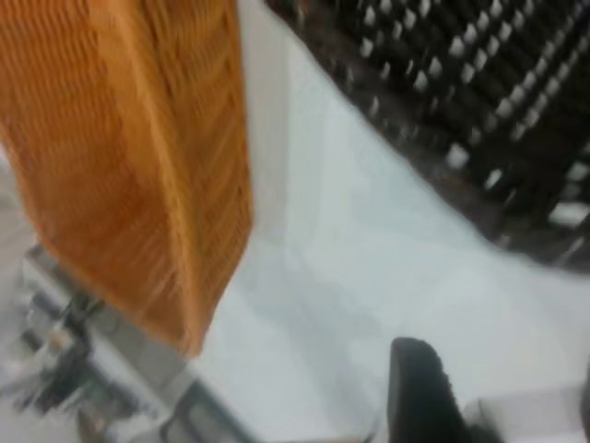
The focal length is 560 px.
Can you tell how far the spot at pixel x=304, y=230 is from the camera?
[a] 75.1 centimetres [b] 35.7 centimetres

b

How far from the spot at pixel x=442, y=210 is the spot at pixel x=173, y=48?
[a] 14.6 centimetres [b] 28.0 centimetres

a

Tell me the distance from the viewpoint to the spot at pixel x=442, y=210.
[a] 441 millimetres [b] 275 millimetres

b

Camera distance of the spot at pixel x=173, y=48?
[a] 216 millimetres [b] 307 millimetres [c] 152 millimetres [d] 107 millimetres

a

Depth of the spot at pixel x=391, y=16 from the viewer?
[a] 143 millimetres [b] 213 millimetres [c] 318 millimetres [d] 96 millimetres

a

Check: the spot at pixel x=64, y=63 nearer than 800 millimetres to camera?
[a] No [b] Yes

b

